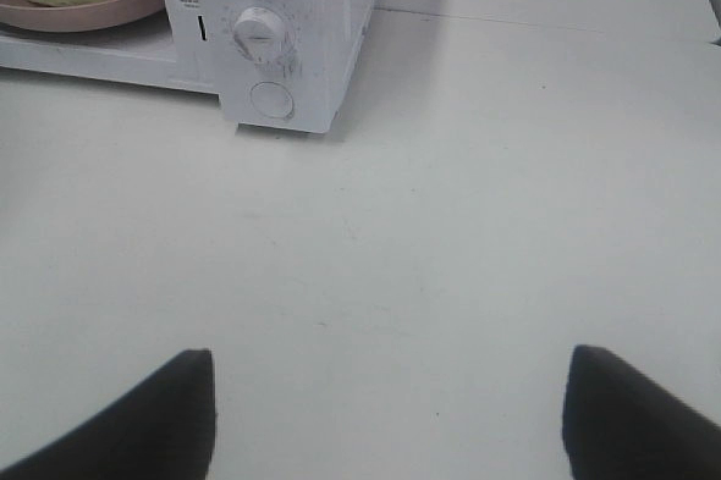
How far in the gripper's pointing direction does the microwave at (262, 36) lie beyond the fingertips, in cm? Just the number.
36.2
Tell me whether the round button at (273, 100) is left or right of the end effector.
left
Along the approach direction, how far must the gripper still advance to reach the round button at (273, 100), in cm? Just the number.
40.8
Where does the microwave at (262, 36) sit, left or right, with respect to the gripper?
left
